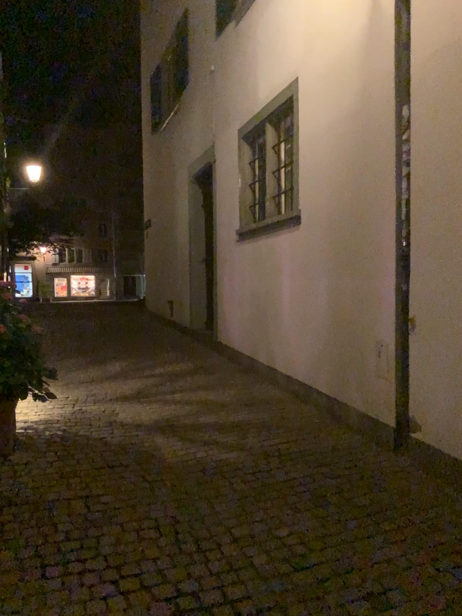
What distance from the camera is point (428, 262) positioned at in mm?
3398

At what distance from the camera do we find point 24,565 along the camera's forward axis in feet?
7.87

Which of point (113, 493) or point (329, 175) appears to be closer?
point (113, 493)

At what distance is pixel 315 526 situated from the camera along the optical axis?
2760mm

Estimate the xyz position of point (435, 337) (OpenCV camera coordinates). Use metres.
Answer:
(1.33, 0.23, 3.33)

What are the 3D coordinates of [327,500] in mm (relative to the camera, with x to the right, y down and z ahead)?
(575, 1178, 3035)

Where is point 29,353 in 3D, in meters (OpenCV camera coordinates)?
(-1.53, 0.40, 3.91)

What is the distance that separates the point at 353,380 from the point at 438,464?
1.10 m

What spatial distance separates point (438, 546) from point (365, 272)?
83.0 inches

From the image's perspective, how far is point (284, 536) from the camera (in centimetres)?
268

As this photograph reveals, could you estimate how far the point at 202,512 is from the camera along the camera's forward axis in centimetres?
294

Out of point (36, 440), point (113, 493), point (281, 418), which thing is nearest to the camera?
point (113, 493)

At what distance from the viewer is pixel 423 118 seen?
3.33 meters

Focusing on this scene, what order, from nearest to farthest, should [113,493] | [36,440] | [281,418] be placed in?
[113,493] < [36,440] < [281,418]

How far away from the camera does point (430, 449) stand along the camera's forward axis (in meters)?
3.38

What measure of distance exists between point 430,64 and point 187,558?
320 centimetres

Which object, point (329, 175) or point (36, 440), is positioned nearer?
point (36, 440)

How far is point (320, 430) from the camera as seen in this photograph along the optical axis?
4.20 meters

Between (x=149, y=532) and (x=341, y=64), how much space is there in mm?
3835

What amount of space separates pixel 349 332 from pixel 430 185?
146 cm

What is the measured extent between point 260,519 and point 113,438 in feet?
5.49

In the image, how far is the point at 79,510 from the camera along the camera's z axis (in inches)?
116

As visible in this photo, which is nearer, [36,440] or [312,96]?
[36,440]
